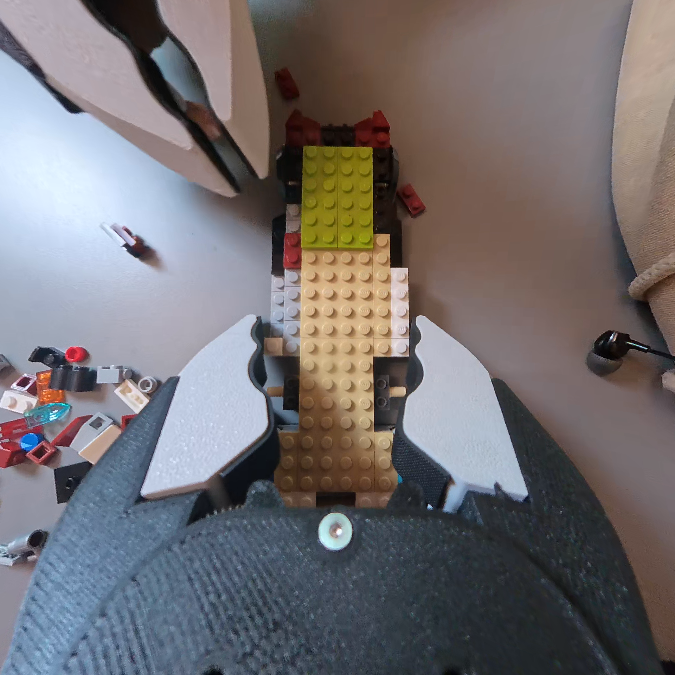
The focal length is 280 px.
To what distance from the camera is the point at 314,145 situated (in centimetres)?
13.3

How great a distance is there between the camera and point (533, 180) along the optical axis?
0.155 m

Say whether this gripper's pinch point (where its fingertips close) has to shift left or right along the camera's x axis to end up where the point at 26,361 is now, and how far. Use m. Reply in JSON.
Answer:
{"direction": "left", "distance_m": 0.154}

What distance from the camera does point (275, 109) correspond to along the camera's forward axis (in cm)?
15.8

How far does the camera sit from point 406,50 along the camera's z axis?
0.533ft

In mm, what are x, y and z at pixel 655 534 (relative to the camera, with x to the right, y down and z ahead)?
(152, 94, 135)

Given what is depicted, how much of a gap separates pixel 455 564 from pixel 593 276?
170 mm

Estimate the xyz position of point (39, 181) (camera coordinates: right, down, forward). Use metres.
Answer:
(-0.159, -0.083, 0.151)

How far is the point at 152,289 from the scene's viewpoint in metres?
0.146

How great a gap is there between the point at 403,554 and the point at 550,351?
142 millimetres

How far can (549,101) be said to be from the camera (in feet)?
0.525

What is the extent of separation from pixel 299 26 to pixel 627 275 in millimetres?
228

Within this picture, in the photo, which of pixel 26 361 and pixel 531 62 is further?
pixel 531 62

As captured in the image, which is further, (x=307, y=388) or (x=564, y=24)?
(x=564, y=24)

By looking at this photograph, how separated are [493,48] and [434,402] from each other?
0.694 ft

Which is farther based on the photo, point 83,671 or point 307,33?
point 307,33

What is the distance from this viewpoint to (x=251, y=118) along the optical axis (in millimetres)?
94

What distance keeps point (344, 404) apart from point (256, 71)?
0.393 ft

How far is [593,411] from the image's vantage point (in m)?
0.142

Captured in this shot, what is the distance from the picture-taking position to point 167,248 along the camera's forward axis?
14.9 centimetres

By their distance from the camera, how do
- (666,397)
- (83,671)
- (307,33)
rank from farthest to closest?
(307,33)
(666,397)
(83,671)

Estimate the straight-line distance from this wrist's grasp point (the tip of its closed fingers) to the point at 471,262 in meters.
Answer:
0.078

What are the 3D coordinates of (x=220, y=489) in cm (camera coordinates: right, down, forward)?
(-2.6, 3.4, 6.3)

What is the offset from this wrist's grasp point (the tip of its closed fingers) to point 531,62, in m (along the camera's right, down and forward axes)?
(0.112, -0.149, 0.018)

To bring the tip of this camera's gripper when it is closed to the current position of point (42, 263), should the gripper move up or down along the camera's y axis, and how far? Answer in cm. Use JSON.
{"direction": "up", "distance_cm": 2.9}

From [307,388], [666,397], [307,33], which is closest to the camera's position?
[307,388]

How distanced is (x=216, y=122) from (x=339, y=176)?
0.056 m
